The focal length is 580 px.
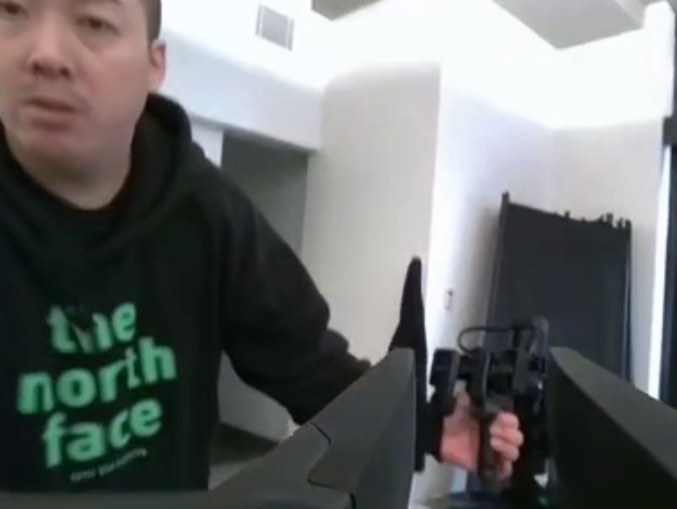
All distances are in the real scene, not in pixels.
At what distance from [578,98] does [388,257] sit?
6.256ft

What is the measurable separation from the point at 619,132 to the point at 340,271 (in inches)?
84.81

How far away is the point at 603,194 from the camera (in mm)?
3770

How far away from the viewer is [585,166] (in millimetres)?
3892

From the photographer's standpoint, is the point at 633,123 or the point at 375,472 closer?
the point at 375,472

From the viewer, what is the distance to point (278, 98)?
13.160 feet

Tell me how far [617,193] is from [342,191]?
73.66 inches

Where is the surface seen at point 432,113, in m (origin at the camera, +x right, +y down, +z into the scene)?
(0.579, -0.853, 3.475)

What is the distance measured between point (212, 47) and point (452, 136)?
1.600 meters

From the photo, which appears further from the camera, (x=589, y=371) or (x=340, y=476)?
(x=589, y=371)

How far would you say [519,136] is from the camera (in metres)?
3.764

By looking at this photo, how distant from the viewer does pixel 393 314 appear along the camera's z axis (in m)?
3.421

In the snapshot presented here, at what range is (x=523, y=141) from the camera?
12.412 feet

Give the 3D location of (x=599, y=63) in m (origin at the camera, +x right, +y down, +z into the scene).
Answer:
(1.893, -1.392, 3.981)

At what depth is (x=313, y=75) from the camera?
4146 mm

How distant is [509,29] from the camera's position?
3.784 metres

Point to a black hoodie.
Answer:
(48, 290)

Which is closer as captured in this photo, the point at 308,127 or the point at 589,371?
the point at 589,371
